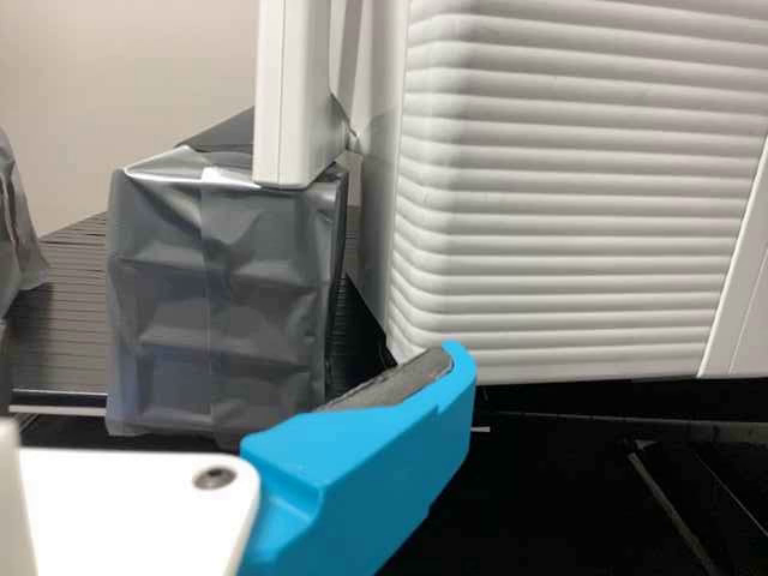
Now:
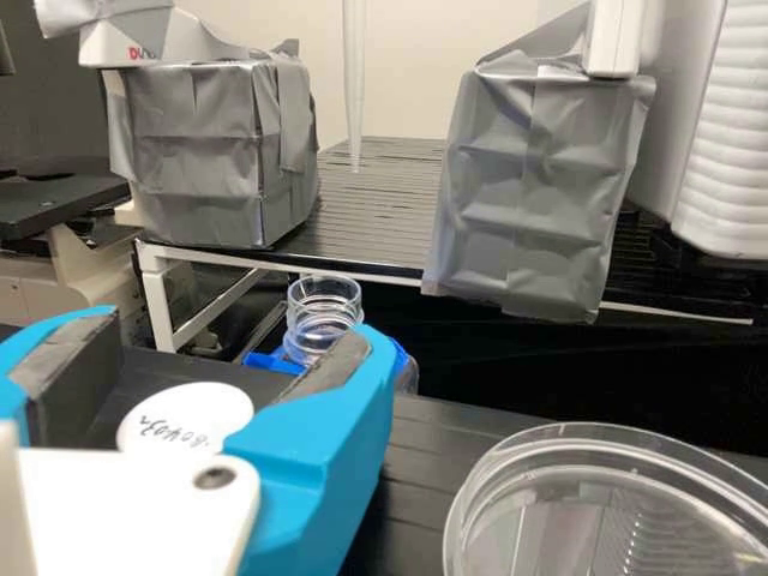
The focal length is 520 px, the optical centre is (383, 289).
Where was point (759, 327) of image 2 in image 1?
[495, 434]
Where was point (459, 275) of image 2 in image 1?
[151, 411]
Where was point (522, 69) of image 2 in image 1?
[188, 168]
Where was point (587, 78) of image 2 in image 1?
[258, 186]
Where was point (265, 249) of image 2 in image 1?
out of view
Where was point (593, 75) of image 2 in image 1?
[261, 184]
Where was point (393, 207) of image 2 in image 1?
hidden
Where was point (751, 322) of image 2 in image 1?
[489, 429]
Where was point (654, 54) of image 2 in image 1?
[368, 149]
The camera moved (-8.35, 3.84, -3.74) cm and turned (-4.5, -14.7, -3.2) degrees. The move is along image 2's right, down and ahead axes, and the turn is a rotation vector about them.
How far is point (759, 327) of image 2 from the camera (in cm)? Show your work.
Same point in image 1: (495, 434)
Lens distortion: too large to triangulate
Estimated depth ≈ 28.8 cm
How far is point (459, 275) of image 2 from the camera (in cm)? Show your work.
Same point in image 1: (151, 411)
Lens distortion: small
With the camera's turn undone = (151, 411) rotated by (4.5, 14.7, 3.2) degrees = (295, 353)
Shift in x = 295 - 459 = -164 px
Pixels from centre = 295 - 383 = -88 px
Depth = (focal length · move right - pixels from centre · move ahead) / shift = (520 · (-8.35) - (-88) · (-3.74)) / (-164) = (-4342 - 329.12) / (-164) = -4671.12 / (-164) = 28.5 cm
